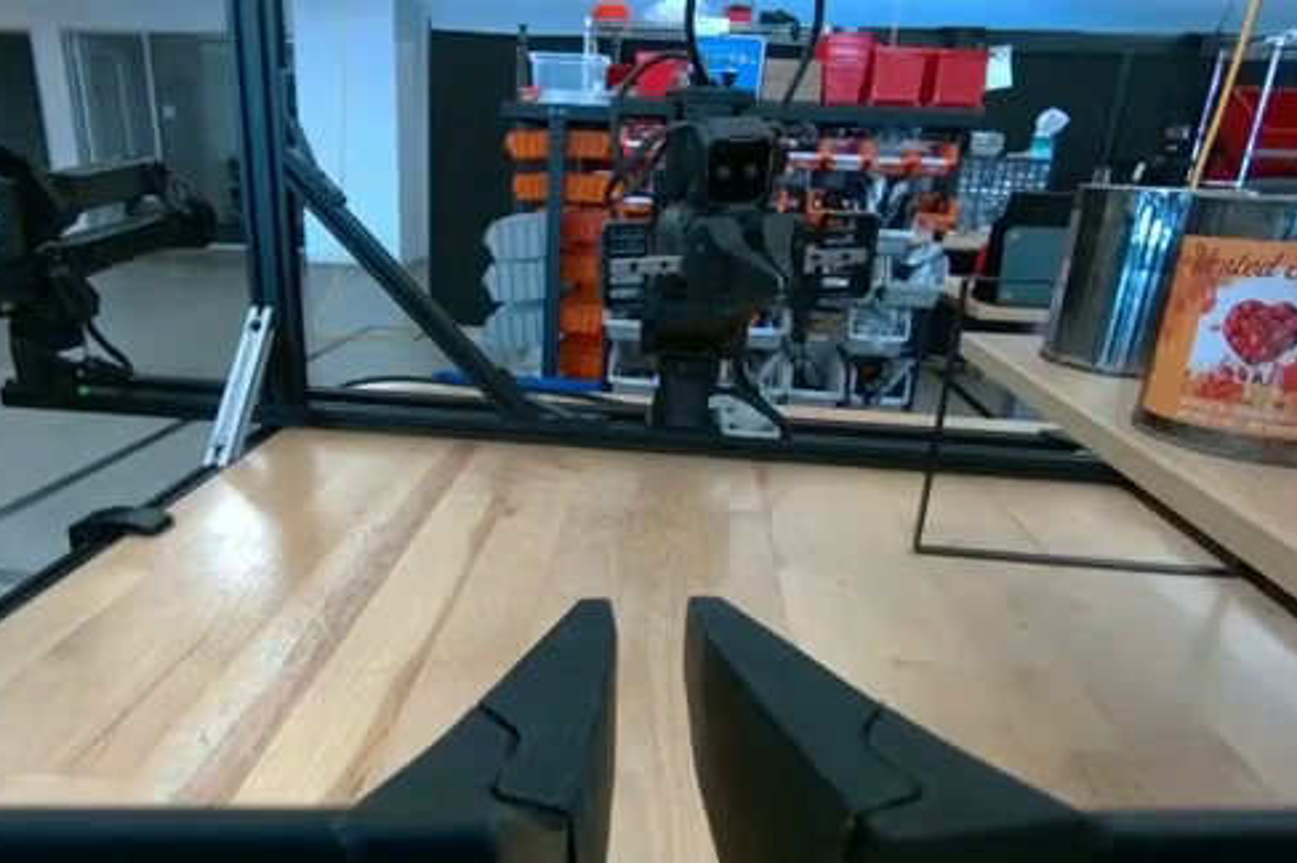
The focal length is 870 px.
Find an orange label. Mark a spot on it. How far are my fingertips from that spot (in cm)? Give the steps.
Where the fingertips would meet: at (648, 637), depth ~ 10.9 cm
Orange label: at (1285, 315), depth ~ 28.9 cm
Ahead = object depth - fingertip depth = 28.9 - 10.9 = 18.0 cm
Right of the fingertips ~ 23.3 cm
Down from the fingertips ~ -7.7 cm
Straight-line distance = sqrt(ahead**2 + right**2 + down**2) = sqrt(18.0**2 + 23.3**2 + (-7.7)**2) = 30.4 cm
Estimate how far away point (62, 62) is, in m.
4.65
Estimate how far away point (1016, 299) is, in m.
2.25
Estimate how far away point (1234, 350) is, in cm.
30.1
